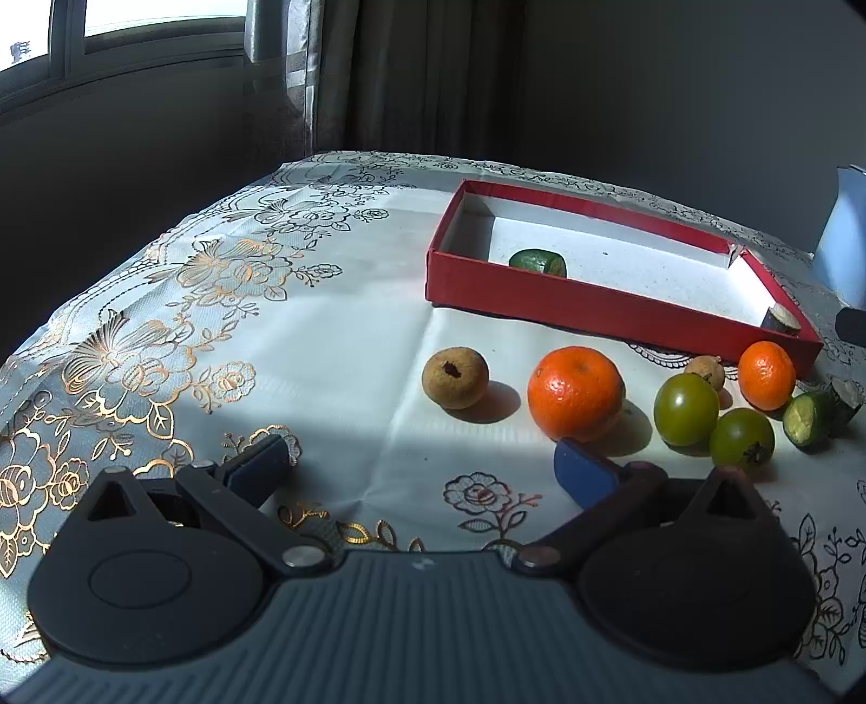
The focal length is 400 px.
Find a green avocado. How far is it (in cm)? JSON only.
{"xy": [545, 260], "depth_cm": 24.7}
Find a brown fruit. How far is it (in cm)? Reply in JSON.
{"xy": [455, 377], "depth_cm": 16.9}
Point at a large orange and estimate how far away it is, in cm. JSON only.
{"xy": [575, 394], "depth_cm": 15.3}
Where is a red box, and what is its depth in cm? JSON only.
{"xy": [648, 267], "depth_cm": 32.5}
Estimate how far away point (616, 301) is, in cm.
21.6
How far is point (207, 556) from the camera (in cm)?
5.4
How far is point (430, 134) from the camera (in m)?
0.86
